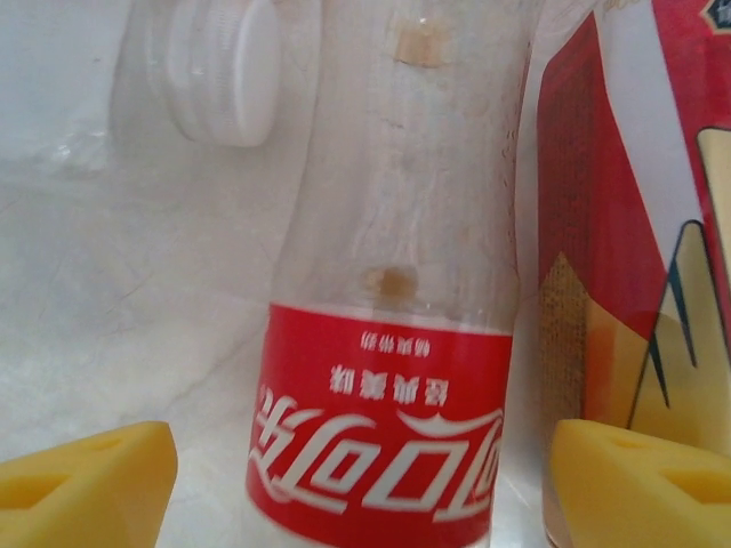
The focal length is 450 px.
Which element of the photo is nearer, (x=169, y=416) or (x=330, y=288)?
(x=330, y=288)

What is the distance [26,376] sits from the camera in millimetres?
150

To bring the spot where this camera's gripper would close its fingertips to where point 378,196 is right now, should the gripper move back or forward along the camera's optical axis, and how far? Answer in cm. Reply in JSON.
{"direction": "forward", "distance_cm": 5.2}

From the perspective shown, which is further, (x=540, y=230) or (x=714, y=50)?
(x=540, y=230)

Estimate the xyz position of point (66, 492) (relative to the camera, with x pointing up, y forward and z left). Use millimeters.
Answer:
(-31, 63, 42)

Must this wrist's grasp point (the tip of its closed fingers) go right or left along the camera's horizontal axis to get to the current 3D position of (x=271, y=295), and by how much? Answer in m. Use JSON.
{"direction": "left", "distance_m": 0.030}

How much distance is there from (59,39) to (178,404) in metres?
0.132

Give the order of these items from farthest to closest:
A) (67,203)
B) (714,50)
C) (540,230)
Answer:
(67,203) → (540,230) → (714,50)

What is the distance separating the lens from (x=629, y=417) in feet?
0.310

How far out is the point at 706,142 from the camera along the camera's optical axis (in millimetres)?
85

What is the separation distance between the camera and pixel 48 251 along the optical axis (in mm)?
151

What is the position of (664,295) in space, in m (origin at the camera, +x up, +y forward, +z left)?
(-0.004, 0.089, -0.061)

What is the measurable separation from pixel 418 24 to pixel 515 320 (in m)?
0.105

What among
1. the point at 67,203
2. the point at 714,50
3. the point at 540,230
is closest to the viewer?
the point at 714,50

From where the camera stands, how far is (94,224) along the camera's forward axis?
151mm

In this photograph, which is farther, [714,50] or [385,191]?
[385,191]

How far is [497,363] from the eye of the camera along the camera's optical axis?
95 mm

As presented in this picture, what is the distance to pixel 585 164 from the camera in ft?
0.340

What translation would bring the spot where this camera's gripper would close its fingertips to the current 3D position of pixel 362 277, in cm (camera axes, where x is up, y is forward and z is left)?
(3.5, 0.1, 0.0)

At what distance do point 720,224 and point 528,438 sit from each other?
90 mm

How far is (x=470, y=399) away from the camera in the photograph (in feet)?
0.296

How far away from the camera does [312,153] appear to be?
0.493 ft

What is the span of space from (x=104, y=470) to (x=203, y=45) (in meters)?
0.093

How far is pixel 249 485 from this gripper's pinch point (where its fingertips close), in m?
0.031

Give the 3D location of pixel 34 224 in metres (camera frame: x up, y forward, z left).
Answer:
(0.017, 0.151, 0.110)

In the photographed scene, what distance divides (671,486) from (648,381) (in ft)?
0.109

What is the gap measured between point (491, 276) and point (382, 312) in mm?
67
